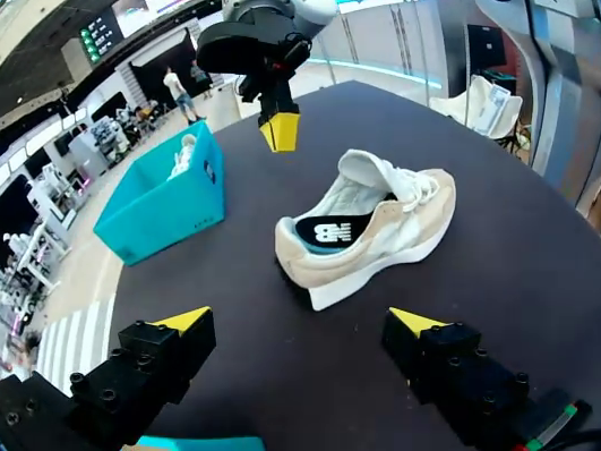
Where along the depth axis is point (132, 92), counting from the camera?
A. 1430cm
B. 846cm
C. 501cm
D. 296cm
C. 501cm
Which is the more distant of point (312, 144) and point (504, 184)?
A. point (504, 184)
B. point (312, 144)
B. point (312, 144)
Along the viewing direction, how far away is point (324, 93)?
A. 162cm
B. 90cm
B. 90cm
